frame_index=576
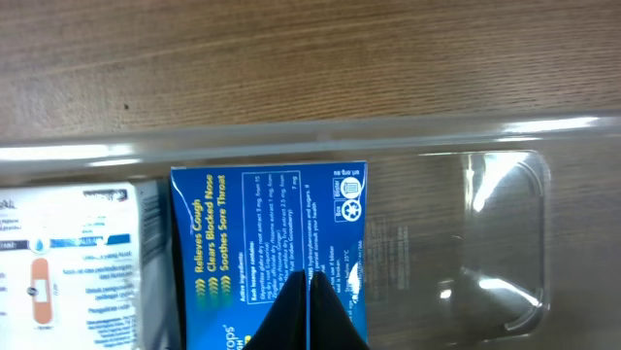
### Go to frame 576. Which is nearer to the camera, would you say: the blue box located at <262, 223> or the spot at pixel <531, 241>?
the blue box located at <262, 223>

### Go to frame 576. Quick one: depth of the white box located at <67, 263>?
~11.7 centimeters

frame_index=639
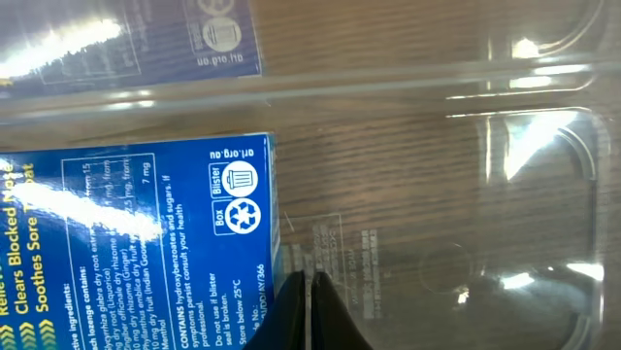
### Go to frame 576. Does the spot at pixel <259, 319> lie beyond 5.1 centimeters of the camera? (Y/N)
Y

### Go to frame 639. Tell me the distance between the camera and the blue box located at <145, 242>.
~7.6 centimeters

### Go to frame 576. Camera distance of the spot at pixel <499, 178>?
~17.7 centimeters

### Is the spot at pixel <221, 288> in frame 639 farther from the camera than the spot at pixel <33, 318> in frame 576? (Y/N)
N

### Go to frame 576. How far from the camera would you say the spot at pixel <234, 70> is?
~16.0 centimeters

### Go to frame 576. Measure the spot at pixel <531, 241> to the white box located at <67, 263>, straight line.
~22.9 centimeters

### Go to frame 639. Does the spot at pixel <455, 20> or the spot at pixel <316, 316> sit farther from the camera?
the spot at pixel <455, 20>

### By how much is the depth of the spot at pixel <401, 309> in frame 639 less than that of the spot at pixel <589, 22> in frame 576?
5.3 centimeters

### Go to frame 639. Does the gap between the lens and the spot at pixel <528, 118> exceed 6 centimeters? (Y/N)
Y

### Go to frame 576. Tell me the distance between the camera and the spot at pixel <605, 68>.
~18.0 centimeters

